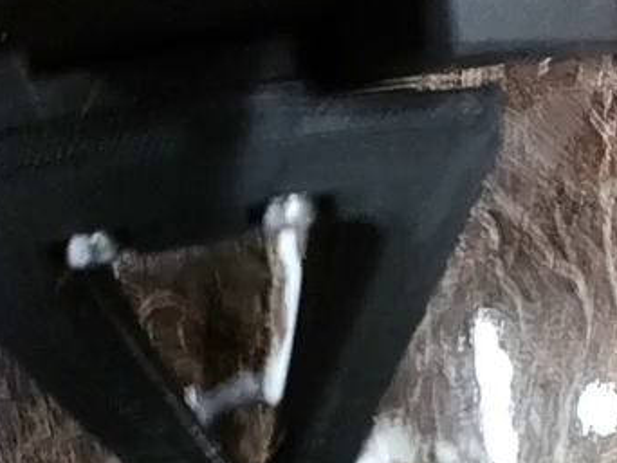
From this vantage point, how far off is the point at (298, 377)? 8.1 centimetres
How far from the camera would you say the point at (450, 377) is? 13.5 centimetres
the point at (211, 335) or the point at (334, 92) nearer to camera the point at (334, 92)
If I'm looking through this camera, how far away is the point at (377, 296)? 7.1 centimetres
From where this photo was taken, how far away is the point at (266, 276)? 14.8 centimetres
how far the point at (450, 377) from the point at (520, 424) 2.0 centimetres
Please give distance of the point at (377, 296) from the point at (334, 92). 2.5 centimetres
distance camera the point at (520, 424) 13.0 centimetres
